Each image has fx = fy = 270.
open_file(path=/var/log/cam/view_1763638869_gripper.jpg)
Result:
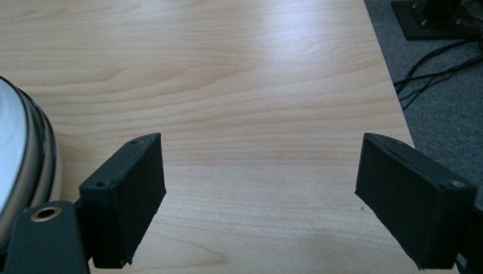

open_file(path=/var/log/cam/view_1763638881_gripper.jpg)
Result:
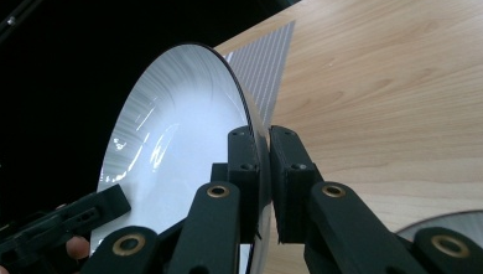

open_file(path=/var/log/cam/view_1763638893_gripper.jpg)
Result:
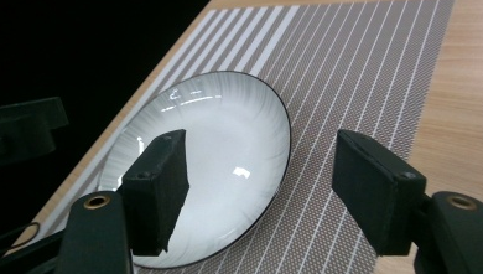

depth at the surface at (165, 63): 0.369 metres
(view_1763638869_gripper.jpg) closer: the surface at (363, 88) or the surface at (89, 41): the surface at (363, 88)
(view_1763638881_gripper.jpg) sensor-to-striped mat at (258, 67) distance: 0.459 metres
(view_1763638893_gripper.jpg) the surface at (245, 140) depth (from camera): 0.232 metres
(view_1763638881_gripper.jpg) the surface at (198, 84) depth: 0.166 metres
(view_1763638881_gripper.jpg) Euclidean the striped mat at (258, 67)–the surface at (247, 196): 0.407 metres
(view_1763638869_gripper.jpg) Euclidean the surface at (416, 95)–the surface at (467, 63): 0.296 metres
